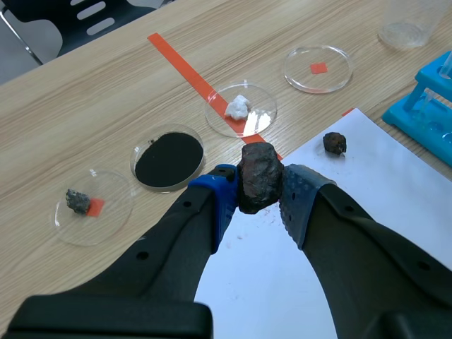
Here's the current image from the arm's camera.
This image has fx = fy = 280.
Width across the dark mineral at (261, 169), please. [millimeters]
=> around 21 mm
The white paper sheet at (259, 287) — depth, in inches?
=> around 9.8 in
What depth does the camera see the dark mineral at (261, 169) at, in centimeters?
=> around 12.7 cm
